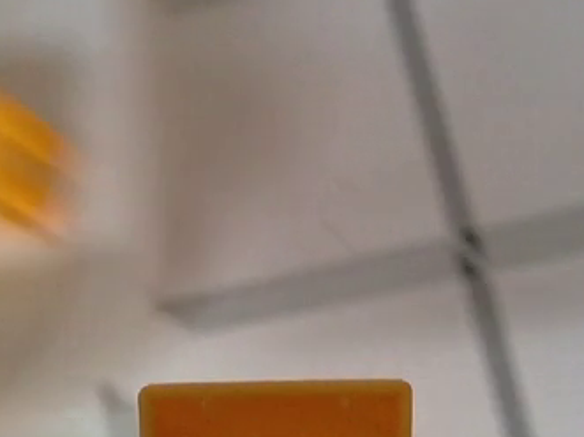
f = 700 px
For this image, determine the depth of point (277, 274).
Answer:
7.4 inches
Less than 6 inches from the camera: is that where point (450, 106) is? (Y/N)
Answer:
N
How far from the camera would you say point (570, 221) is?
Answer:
7.2 inches
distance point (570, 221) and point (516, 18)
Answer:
2.3 inches
